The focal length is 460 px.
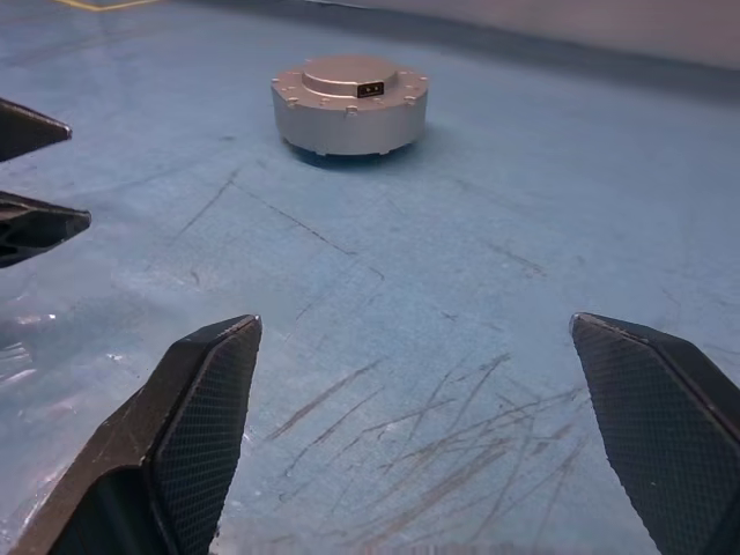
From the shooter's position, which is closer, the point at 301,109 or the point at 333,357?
the point at 333,357

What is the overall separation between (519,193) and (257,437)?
0.19 meters

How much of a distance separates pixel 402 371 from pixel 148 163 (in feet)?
0.67

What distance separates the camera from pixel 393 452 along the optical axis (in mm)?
134

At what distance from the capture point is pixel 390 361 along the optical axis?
15.9 cm

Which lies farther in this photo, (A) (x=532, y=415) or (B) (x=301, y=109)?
(B) (x=301, y=109)

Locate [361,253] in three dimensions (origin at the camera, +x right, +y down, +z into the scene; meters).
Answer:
(-0.002, -0.012, 0.205)

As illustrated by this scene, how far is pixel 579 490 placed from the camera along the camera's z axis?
12.5cm

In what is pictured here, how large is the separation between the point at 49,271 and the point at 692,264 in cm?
28.0

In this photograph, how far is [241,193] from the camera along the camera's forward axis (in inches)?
9.55

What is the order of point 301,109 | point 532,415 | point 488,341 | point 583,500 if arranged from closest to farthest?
1. point 583,500
2. point 532,415
3. point 488,341
4. point 301,109

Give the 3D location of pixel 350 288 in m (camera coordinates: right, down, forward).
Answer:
(-0.006, 0.003, 0.188)

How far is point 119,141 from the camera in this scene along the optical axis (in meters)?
0.29

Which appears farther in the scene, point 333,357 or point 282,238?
point 282,238

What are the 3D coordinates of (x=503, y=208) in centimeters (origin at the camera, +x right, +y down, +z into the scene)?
(7.1, -3.7, 23.5)

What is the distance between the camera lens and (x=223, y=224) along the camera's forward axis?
0.722 ft

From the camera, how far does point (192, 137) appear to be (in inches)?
11.67

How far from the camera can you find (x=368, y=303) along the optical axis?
7.14 inches

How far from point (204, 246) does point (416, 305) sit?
100mm

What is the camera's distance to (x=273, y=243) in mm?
210

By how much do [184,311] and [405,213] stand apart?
4.53 inches

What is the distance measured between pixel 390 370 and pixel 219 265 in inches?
3.56

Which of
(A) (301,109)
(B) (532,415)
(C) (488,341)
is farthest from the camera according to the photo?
(A) (301,109)
